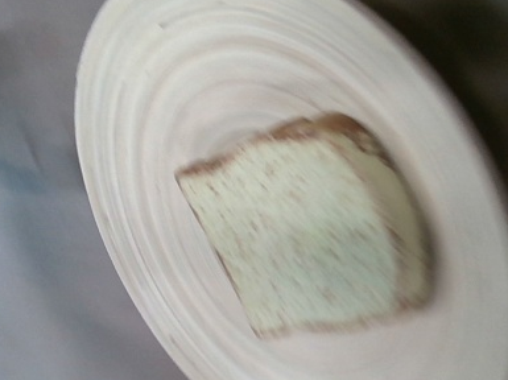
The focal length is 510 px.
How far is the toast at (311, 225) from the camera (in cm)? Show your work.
Actual size ≈ 11.0 cm
Opposite edges: (269, 132), (357, 327)
Size in the image = √((357 - 269)² + (327 - 132)²) = 214 px
Distance from the camera = focal length × actual size / size in the image = 510 × 11.0 / 214 = 26.2 cm
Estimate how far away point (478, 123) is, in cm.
21.3
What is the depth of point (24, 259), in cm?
62.2
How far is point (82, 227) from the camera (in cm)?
48.6
